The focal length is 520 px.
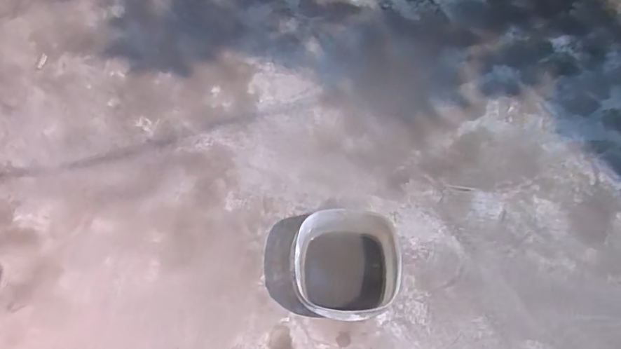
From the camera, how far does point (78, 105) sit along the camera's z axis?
96.2 cm

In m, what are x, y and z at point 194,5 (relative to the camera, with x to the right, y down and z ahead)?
(-0.245, -0.357, 1.087)

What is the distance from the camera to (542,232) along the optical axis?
86.5 cm

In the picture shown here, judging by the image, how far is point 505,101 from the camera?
0.971 m

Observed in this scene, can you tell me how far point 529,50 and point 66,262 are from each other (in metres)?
0.935

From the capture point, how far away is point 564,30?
1.026 metres

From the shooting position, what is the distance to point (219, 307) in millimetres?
815

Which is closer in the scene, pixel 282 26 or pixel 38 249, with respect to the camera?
pixel 38 249

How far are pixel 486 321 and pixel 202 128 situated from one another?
58.8 centimetres

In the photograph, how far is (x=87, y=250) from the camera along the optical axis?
0.851 m

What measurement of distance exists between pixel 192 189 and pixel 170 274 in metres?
0.147

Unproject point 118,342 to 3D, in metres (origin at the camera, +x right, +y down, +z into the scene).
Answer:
(-0.294, 0.257, 0.790)

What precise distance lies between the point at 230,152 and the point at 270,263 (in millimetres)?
218

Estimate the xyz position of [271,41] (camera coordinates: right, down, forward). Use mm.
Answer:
(-82, -279, 1084)

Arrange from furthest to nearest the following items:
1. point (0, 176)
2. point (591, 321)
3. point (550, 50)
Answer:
point (550, 50) > point (0, 176) > point (591, 321)

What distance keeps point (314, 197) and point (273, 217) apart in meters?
0.080

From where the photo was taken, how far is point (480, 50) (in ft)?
3.345

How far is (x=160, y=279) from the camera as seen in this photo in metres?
0.831

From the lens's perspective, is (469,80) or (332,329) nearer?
(332,329)

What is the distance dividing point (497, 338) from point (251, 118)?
559 millimetres

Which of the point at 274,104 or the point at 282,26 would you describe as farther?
the point at 282,26

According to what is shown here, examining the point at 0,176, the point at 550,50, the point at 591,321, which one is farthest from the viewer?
the point at 550,50

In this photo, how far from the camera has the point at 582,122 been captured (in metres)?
0.955
